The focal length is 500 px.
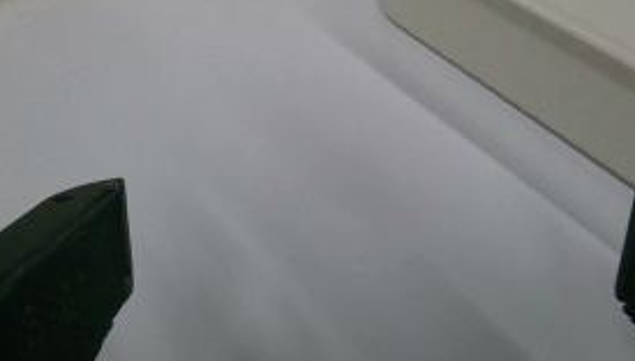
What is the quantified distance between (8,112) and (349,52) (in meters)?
0.113

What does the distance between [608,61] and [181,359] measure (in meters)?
0.124

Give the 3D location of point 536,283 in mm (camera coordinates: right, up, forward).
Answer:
(55, -26, 125)

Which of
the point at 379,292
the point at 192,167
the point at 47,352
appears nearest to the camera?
the point at 47,352

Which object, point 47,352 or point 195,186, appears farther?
point 195,186

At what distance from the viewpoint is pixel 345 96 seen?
6.30 inches

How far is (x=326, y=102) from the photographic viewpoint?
159mm

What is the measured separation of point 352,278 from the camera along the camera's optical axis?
12.8cm

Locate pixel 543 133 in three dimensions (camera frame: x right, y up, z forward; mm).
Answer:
(68, 14, 150)

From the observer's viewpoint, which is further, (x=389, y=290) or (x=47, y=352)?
(x=389, y=290)

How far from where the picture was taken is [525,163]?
0.145m

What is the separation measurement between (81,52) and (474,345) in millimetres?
156

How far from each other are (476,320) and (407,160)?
0.157 ft

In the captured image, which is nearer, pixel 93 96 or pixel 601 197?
pixel 601 197

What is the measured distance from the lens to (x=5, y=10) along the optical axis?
0.187m

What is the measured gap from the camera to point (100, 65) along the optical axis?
0.170m

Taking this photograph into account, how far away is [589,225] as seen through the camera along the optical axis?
13.3 centimetres

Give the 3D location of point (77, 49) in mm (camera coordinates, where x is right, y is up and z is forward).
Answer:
(-85, 46, 175)

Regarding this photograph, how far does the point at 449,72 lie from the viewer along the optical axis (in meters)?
0.164

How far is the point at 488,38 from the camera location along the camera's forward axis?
0.145m

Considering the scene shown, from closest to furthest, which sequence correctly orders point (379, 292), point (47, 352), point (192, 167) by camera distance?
1. point (47, 352)
2. point (379, 292)
3. point (192, 167)

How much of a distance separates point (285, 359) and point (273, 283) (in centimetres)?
1.9

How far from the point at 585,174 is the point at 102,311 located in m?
0.128
